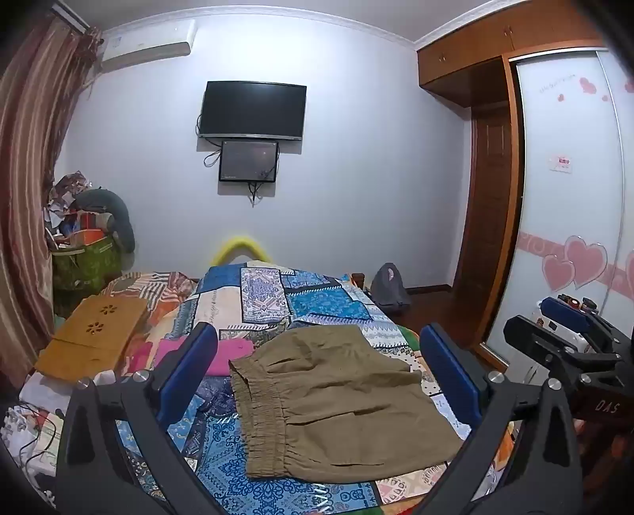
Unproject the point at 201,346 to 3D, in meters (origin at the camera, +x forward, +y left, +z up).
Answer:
(0.097, 0.054, -0.042)

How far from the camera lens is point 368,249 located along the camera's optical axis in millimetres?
2051

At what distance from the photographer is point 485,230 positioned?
194.7 centimetres

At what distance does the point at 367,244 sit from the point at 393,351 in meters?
1.47

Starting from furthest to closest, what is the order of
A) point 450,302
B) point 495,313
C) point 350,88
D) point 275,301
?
point 450,302, point 350,88, point 495,313, point 275,301

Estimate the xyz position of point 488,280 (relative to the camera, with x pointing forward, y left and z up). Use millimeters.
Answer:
(1891, -1613, -230)

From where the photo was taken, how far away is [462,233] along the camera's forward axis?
225.9cm

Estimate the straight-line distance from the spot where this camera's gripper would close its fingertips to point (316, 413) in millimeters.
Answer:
293

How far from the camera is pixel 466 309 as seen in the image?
204.9 cm

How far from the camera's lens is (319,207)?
1830mm

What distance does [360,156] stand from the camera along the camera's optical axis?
5.908 ft

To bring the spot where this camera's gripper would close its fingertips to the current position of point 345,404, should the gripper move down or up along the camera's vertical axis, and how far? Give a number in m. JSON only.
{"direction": "down", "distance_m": 0.215}

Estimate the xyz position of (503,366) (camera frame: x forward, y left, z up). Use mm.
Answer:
(1075, -1151, -687)

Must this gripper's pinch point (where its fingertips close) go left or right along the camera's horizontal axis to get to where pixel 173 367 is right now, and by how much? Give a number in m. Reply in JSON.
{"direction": "left", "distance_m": 0.057}

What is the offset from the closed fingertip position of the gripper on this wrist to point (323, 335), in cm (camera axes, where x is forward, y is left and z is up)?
(47.1, -1.4, -16.9)

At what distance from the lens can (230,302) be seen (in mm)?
816

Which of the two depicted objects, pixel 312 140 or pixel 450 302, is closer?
pixel 312 140

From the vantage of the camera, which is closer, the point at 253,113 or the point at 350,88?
the point at 253,113

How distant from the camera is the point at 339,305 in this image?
2.705 feet

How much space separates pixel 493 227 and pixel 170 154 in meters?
2.77

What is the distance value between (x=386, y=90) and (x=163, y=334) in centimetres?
224.2

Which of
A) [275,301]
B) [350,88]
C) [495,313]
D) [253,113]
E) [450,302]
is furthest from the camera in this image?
[450,302]

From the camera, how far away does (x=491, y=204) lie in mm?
1859

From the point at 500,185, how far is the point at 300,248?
1.91 m

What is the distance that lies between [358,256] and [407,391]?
1.63 metres

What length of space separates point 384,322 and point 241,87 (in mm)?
1693

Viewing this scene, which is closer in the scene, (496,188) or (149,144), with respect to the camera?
(149,144)
